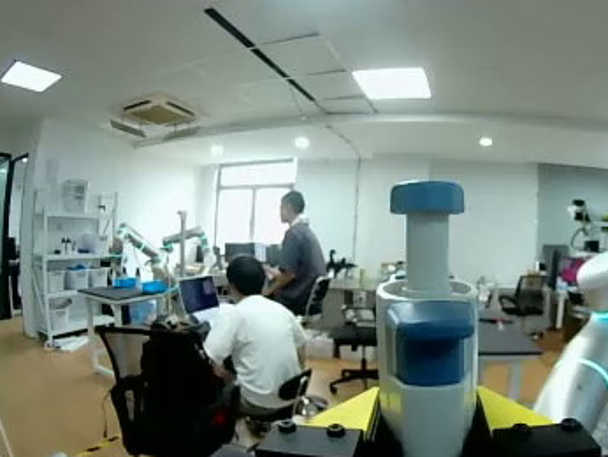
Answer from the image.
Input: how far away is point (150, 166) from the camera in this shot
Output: 551 cm.
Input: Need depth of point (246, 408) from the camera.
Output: 171 cm.
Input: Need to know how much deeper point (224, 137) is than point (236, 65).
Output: 187 cm.
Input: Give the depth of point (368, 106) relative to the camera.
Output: 368 cm.
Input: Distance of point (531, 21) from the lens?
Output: 171 cm.
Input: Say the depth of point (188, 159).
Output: 602 cm.
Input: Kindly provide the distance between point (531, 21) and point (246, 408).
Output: 271 cm.
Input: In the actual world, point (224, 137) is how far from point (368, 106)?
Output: 204 cm.
